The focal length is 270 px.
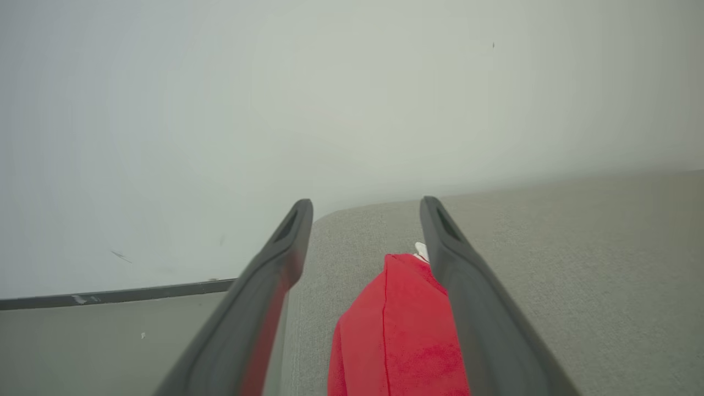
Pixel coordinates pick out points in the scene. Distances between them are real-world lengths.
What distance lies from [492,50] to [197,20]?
0.438 meters

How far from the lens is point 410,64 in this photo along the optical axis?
424mm

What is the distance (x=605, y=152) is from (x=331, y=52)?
55.5cm

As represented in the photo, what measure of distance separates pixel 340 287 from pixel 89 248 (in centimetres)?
76.9

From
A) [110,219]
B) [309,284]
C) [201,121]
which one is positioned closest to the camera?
[309,284]

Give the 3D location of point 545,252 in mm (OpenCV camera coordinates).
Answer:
(226, 66, 316)

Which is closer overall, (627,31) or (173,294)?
(627,31)

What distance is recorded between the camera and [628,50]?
1.320 feet

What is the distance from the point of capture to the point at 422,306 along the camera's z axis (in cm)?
18.6

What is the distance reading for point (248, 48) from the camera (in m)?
0.409

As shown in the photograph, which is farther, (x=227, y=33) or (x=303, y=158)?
(x=303, y=158)

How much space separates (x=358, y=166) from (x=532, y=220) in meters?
0.306

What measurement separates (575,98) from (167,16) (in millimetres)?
657

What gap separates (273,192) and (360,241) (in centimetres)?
29.3

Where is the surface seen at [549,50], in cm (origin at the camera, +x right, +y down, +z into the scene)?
(30.1, -22.4, 40.6)

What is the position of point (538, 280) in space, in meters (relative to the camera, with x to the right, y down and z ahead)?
(0.198, 0.089, 0.287)

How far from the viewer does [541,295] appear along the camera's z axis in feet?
0.898

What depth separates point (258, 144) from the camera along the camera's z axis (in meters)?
0.512

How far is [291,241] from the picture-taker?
0.281 feet

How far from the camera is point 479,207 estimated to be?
398 millimetres

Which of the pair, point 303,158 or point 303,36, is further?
point 303,158

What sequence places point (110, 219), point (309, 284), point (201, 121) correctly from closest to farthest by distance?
1. point (309, 284)
2. point (201, 121)
3. point (110, 219)

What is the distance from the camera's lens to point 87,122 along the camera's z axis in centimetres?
47.4
